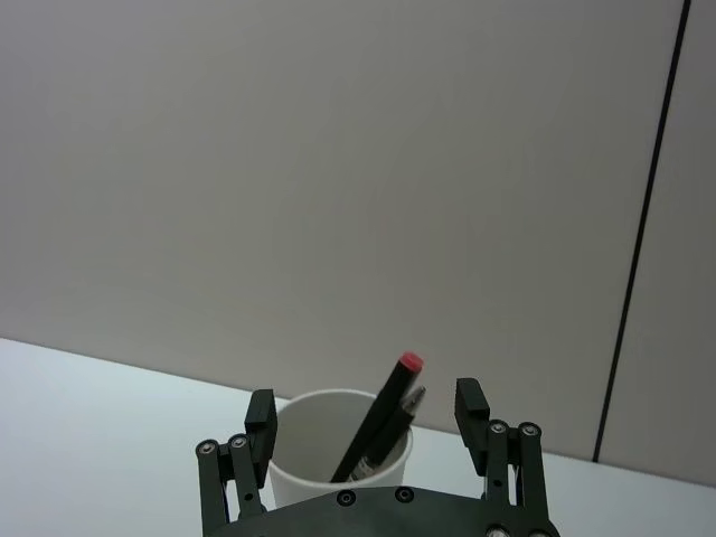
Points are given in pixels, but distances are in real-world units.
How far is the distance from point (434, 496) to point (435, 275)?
291 mm

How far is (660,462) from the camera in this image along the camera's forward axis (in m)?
0.37

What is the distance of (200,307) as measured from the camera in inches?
18.65

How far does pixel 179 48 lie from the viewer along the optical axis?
397 mm

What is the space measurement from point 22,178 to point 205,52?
0.899 feet

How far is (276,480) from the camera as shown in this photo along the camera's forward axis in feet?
0.66

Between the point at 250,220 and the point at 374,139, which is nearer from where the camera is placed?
the point at 374,139

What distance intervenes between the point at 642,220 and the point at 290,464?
304 mm

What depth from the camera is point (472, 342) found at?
1.277ft

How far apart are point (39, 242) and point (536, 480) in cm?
58.3

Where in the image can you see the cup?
(293,470)

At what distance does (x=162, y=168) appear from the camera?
0.44 metres

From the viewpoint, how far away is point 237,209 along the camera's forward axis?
1.400ft

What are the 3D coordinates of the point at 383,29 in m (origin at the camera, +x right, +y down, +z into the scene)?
(0.021, -0.187, 0.342)

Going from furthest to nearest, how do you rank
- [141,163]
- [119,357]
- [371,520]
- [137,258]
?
[119,357], [137,258], [141,163], [371,520]

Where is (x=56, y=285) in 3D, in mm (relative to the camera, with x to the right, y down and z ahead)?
(-362, 20, 528)

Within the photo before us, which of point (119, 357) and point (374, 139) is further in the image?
point (119, 357)

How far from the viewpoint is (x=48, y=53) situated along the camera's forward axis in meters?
0.43
